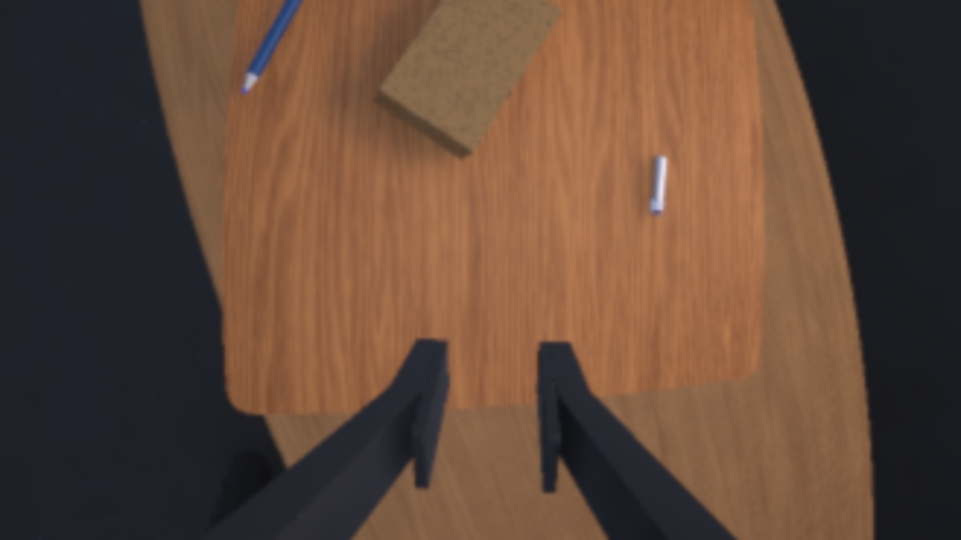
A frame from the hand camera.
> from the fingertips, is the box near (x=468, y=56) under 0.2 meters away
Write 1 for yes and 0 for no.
0
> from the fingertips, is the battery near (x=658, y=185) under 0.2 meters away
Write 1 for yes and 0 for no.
0
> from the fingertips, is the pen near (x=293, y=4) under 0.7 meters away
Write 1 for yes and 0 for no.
1
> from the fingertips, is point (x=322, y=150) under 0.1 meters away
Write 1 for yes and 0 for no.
0
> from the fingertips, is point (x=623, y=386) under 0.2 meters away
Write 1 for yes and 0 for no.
0
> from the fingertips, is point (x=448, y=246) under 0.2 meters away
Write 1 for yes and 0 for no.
0
